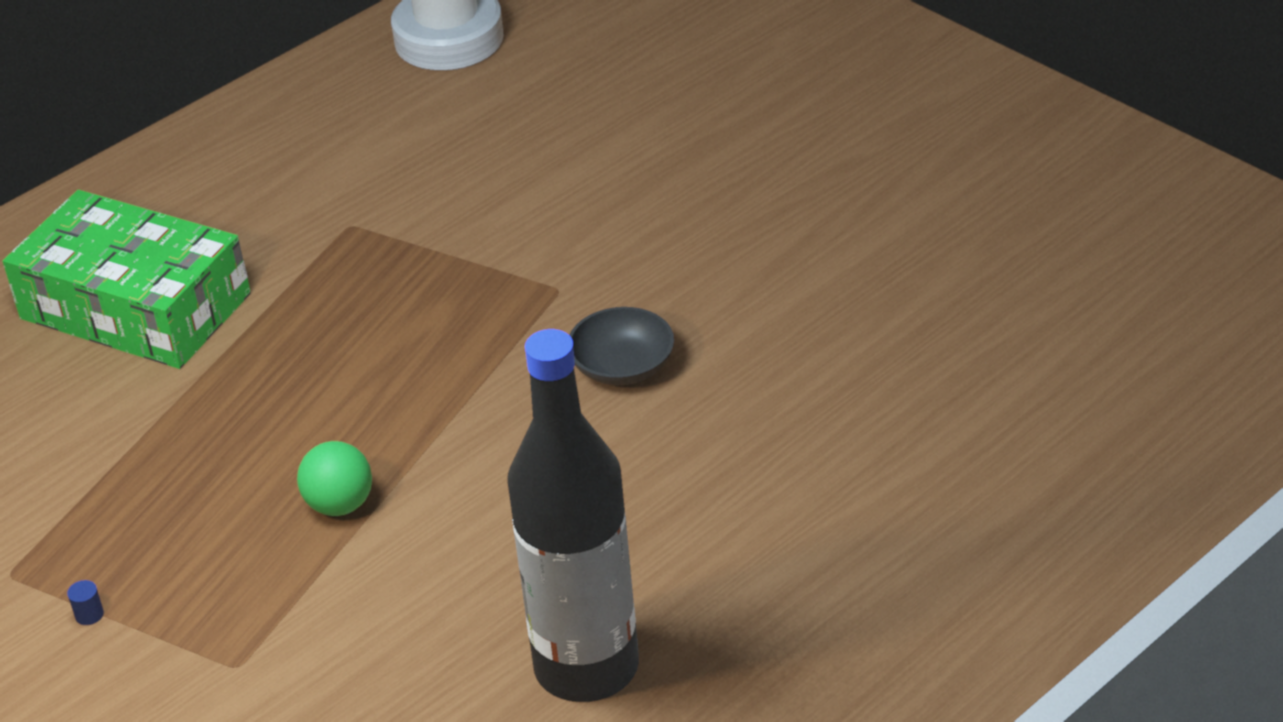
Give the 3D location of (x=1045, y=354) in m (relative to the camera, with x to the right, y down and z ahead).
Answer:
(0.324, -0.006, 1.932)

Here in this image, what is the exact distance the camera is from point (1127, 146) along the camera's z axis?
6.992 ft

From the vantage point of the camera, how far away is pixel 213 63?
11.926 ft

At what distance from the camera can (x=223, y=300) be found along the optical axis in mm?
2015

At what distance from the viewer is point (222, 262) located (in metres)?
1.998

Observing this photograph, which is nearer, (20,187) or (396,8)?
(396,8)

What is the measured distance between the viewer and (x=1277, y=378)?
1.894 m

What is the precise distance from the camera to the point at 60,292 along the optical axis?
1993 millimetres

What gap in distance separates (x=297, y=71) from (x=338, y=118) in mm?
94

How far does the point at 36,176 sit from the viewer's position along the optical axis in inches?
135.72

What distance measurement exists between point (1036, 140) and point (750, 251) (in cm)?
29.4

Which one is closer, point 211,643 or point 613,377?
point 211,643

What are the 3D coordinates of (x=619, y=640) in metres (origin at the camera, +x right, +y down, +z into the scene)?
(-0.015, 0.194, 1.665)

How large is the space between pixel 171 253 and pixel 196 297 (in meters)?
0.048

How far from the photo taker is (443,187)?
2.149m

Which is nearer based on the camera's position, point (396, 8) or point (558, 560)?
point (558, 560)

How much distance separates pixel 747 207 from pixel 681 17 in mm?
307

